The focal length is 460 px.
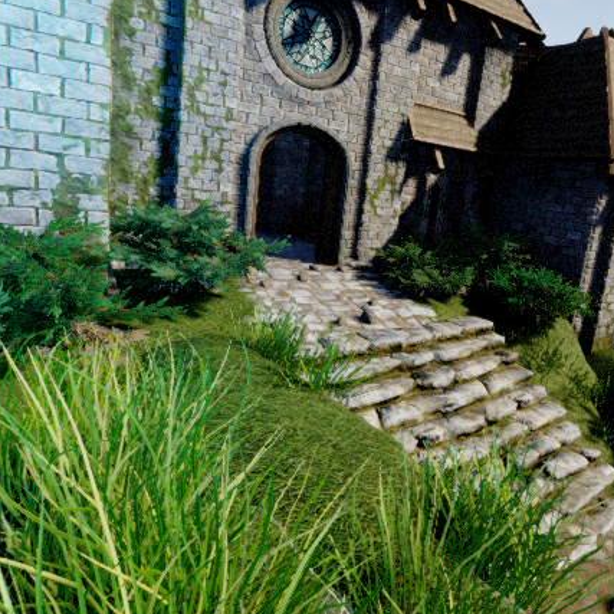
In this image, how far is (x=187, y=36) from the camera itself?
299 inches

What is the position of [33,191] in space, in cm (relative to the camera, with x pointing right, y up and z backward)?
(-277, 121, -507)

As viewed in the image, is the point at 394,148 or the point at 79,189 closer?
the point at 79,189

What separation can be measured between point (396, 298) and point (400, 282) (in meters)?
0.93

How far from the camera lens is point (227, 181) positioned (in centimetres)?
854

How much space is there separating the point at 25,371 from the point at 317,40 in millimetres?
7751

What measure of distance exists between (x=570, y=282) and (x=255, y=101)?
286 inches

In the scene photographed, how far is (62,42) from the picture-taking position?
4.77 m

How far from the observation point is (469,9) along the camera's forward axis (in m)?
9.18

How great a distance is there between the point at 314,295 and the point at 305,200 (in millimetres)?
8007

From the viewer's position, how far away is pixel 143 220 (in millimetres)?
6372

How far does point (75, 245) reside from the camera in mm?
4721

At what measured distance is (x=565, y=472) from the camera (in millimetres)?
6035

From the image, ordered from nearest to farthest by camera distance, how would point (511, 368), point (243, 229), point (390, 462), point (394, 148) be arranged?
point (390, 462) < point (511, 368) < point (243, 229) < point (394, 148)

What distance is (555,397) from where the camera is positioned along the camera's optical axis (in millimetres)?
7693

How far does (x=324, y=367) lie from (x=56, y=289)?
8.26 feet

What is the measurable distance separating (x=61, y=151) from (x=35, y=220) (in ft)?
2.52

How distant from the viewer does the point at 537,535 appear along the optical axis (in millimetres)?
2617

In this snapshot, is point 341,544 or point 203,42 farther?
point 203,42

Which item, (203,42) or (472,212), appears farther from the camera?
(472,212)

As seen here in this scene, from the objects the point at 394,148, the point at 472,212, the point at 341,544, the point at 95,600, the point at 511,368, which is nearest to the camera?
the point at 95,600

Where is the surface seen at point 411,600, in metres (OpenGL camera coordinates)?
(0.49, -1.31, -2.14)

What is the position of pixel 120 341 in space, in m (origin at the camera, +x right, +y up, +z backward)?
(-1.91, -0.34, -5.18)
